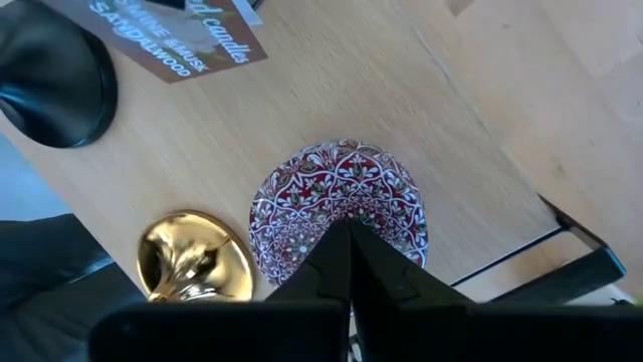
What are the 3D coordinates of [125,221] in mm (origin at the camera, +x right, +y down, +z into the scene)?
(-97, 21, 160)

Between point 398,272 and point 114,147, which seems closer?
point 398,272

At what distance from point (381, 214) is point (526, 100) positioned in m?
0.210

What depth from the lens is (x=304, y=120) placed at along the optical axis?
0.424 ft

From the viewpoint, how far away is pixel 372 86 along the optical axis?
121mm

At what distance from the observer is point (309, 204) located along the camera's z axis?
102mm

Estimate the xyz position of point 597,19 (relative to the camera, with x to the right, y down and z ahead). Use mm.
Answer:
(190, -110, 222)

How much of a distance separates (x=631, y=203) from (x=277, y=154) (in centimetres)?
28.4

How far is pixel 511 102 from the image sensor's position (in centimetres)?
24.6

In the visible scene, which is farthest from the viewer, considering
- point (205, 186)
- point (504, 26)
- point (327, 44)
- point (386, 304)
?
point (504, 26)

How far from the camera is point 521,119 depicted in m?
0.247

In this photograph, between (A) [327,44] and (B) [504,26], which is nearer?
(A) [327,44]

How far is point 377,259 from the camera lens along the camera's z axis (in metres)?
0.076

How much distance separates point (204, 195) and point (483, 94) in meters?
0.217

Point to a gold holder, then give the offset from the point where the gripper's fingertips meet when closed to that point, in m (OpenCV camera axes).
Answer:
[193,258], offset (-0.071, 0.019, 0.046)

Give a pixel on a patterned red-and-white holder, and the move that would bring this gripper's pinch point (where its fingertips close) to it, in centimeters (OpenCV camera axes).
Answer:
[338,209], offset (-0.5, -0.9, -0.8)

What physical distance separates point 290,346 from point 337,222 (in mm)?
68

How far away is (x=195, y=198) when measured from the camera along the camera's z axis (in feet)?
0.490

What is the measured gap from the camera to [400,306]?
5.8 cm
